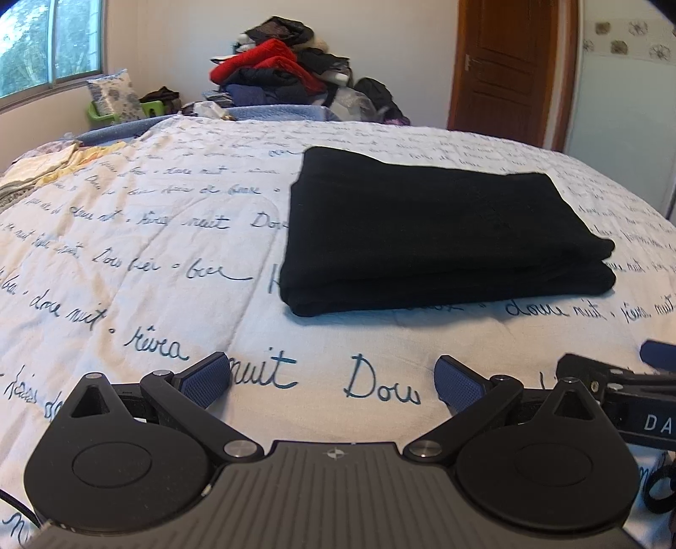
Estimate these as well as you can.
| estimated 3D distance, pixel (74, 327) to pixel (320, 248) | 0.170 meters |
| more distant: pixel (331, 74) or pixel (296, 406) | pixel (331, 74) |
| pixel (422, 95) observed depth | 2.085 meters |
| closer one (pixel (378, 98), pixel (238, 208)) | pixel (238, 208) |
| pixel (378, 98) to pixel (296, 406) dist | 2.289 meters |
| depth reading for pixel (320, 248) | 0.177 meters |
